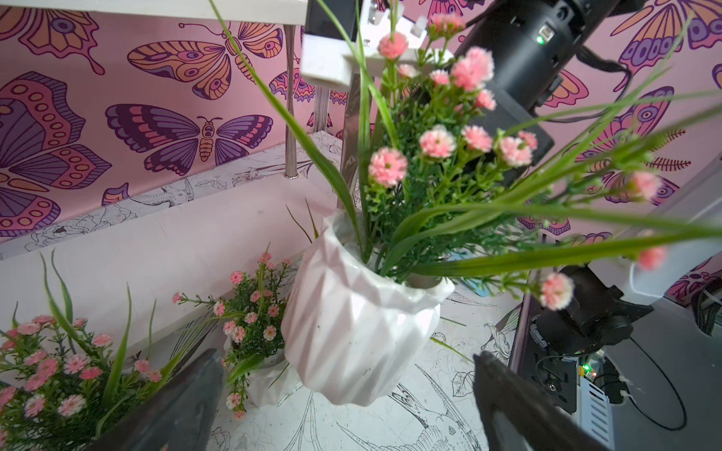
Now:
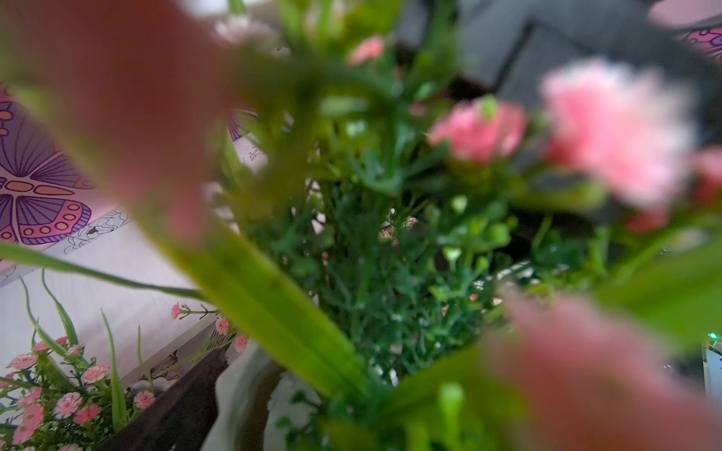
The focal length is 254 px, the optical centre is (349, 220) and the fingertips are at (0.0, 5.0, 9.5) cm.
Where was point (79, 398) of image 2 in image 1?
[85, 359]
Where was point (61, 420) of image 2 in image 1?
[69, 375]
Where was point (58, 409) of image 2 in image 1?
[67, 365]
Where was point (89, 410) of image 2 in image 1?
[92, 371]
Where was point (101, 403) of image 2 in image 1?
[105, 365]
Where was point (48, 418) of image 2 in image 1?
[59, 371]
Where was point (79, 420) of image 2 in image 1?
[84, 376]
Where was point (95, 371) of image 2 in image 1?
[103, 338]
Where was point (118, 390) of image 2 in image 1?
[123, 354]
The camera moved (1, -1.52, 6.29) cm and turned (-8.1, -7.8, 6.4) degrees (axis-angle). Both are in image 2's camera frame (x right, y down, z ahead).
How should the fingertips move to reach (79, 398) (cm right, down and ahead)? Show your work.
In image 1: (85, 359)
Lens distortion: small
Corrected for the turn = (85, 359) rotated by (8.1, 7.8, -6.4) degrees = (174, 325)
Shift in x = 174 - 79 = 95 px
Pixels from centre = 174 - 349 = -175 px
Depth = (focal length * move right - pixels from centre * move ahead) / shift = (254 * 1 - (-175) * 6.29) / 95 = (254 - (-1100.75)) / 95 = 1354.75 / 95 = 14.3 cm
Right of the camera ~ -15.2 cm
Down from the camera ~ 9.5 cm
From the fingertips = (right, down, depth) - fingertips = (-15.2, 9.5, 14.3) - (0.0, 5.0, 9.5) = (-15.2, 4.5, 4.8) cm
Would closing now pinch that exact spot? no
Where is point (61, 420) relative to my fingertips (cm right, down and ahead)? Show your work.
In image 1: (69, 375)
Lens distortion: small
Corrected for the turn = (69, 375) rotated by (8.1, 7.8, -6.4) degrees = (165, 338)
Shift in x = 165 - 61 = 104 px
Pixels from centre = 165 - 349 = -184 px
Depth = (focal length * move right - pixels from centre * move ahead) / shift = (254 * 1 - (-184) * 6.29) / 104 = (254 - (-1157.36)) / 104 = 1411.36 / 104 = 13.6 cm
Right of the camera ~ -15.4 cm
Down from the camera ~ 10.1 cm
From the fingertips = (right, down, depth) - fingertips = (-15.4, 10.1, 13.6) - (0.0, 5.0, 9.5) = (-15.4, 5.1, 4.1) cm
Would closing now pinch that exact spot? no
